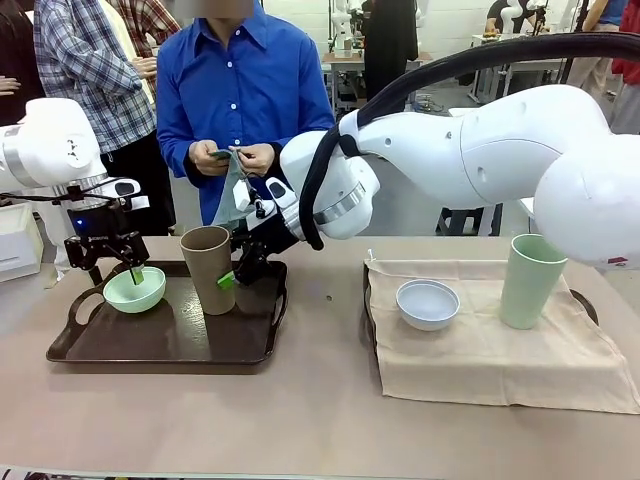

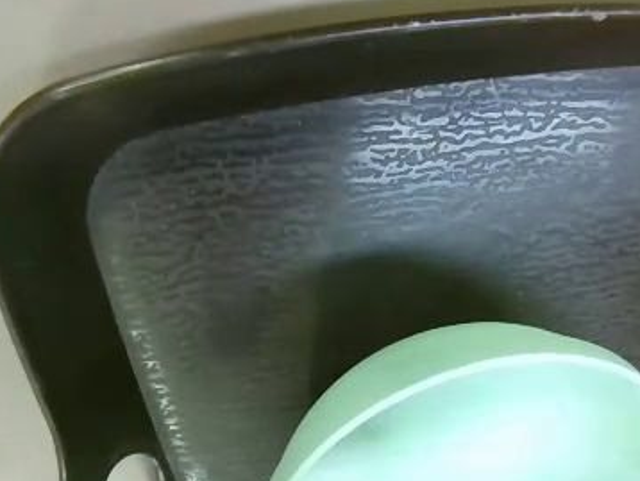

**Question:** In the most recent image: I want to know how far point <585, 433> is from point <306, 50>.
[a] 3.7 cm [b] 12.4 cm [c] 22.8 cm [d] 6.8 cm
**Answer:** [b]

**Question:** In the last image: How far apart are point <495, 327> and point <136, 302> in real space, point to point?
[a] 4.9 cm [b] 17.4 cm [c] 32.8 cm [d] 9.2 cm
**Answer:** [d]

